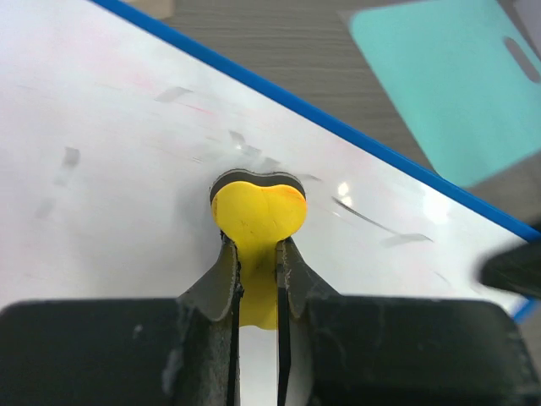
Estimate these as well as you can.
- pixel (441, 172) / pixel (223, 156) distance (inches): 12.1
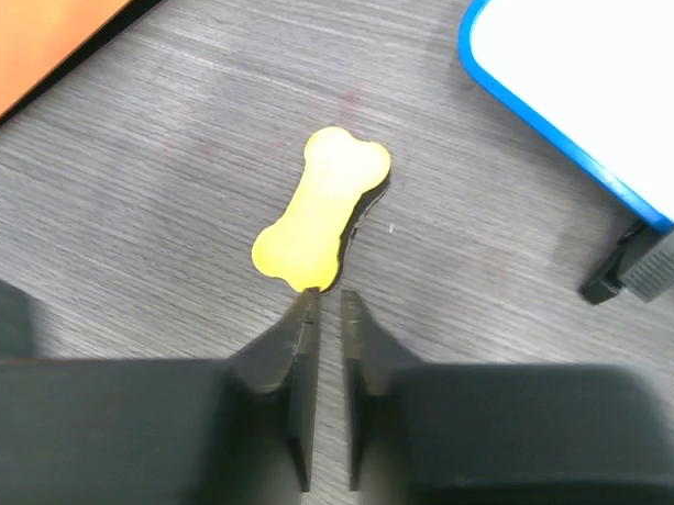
- pixel (358, 249) / pixel (418, 103) distance (inches): 3.1
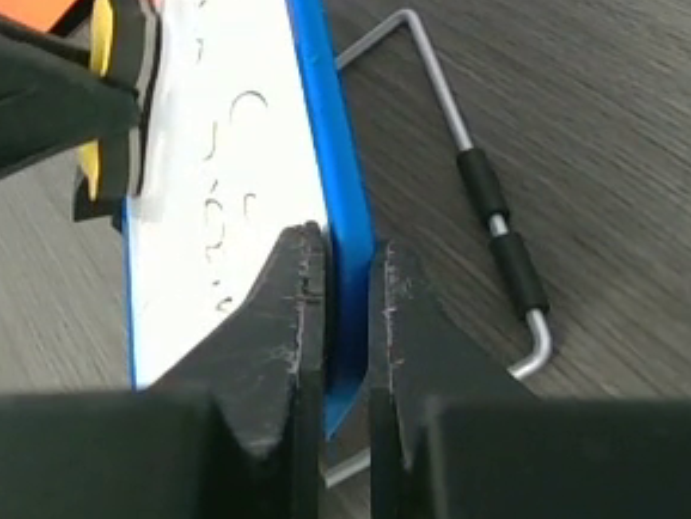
- pixel (335, 489) / pixel (309, 309) distance (inches): 8.3
